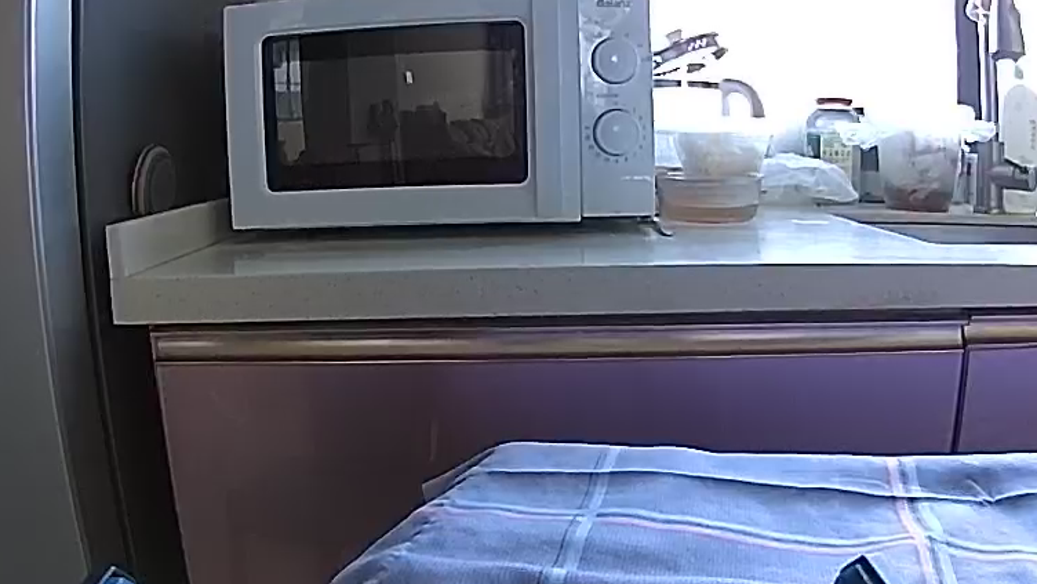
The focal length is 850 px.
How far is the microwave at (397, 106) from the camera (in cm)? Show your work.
Actual span ≈ 45.7 cm
Endpoints: (228, 111), (651, 100)
Apparent span = √((651 − 228)² + (111 − 100)²) = 423 px
Depth = focal length × actual span ÷ apparent span = 850 × 45.7 ÷ 423 = 91.8 cm
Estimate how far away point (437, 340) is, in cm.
70.5
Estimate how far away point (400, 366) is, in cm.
70.6
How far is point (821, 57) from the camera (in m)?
1.310
